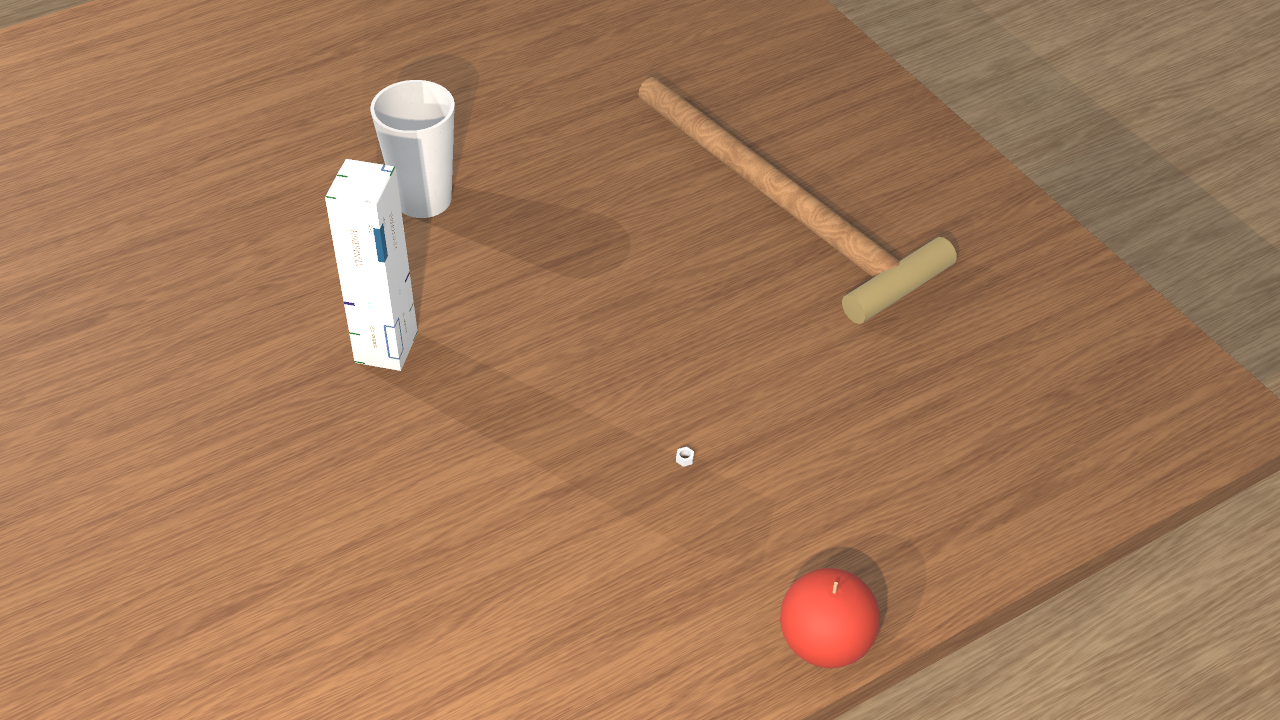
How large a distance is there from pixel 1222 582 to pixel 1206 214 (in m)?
0.662

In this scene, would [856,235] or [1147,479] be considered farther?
[856,235]

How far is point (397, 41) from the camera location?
160.8cm

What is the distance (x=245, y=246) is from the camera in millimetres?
1412

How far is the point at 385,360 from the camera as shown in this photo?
131.0 centimetres

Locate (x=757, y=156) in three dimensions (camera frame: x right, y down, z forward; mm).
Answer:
(105, -182, 1460)

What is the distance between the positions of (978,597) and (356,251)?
523mm

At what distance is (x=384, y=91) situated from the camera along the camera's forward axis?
1389 mm

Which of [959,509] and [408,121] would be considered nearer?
[959,509]

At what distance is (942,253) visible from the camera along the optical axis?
4.524 ft

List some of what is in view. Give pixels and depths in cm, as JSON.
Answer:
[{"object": "hammer", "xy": [809, 211], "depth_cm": 141.5}, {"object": "nut", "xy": [685, 460], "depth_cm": 124.8}]

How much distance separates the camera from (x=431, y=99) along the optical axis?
4.614 feet

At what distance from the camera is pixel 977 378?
1317mm

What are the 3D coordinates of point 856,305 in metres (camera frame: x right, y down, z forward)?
(0.178, -0.045, 1.343)

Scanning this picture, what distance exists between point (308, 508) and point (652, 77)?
554 millimetres

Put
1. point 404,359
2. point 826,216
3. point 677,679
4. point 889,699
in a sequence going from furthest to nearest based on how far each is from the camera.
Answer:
1. point 889,699
2. point 826,216
3. point 404,359
4. point 677,679

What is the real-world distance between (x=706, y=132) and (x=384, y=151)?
0.969ft

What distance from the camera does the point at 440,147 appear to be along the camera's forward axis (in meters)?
1.380
